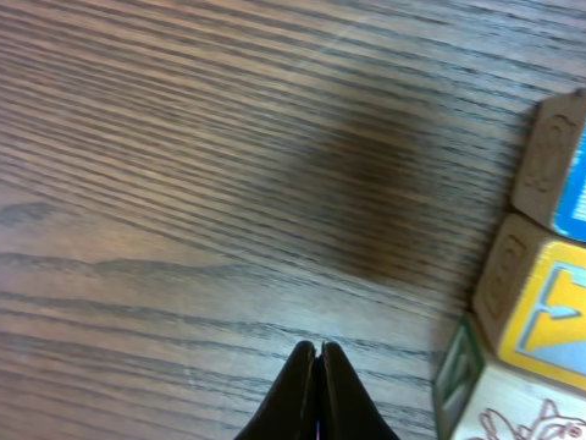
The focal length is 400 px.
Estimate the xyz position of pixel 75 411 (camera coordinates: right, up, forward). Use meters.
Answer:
(-0.086, -0.076, 0.161)

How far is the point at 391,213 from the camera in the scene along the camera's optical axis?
0.377ft

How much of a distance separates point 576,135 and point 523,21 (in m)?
0.040

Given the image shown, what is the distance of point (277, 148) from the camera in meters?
0.119

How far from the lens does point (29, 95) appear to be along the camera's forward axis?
0.136 metres

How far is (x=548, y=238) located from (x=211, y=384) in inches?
4.62

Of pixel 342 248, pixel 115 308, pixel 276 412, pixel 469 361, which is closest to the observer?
pixel 276 412

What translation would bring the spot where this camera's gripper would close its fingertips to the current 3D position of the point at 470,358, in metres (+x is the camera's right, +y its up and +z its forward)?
(0.039, 0.000, 0.002)

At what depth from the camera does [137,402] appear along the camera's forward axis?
15.2 cm

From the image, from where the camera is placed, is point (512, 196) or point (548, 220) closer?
point (548, 220)

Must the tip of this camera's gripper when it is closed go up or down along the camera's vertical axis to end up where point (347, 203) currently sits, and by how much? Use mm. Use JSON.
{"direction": "up", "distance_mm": 39}

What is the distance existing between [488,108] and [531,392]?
0.071 metres

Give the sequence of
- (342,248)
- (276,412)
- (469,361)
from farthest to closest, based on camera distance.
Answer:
(342,248) > (469,361) > (276,412)

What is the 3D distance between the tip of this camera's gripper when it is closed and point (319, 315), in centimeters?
3.3

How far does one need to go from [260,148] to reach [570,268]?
0.085m

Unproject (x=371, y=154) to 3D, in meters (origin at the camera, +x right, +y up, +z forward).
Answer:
(0.023, 0.019, 0.113)

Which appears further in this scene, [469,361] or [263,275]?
[263,275]

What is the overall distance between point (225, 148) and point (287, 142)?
2.0cm

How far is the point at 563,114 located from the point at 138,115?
11.8cm

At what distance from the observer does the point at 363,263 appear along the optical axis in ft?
0.394

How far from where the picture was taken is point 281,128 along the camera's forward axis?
118mm

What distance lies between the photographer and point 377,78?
0.108 meters

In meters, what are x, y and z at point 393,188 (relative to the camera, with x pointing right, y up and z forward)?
(0.029, 0.009, 0.113)

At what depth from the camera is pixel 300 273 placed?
0.126m

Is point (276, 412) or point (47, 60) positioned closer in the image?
point (276, 412)

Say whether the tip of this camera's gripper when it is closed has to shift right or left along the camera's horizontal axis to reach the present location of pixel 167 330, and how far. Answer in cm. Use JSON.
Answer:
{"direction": "left", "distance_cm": 4.9}

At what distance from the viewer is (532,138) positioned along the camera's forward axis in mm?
99
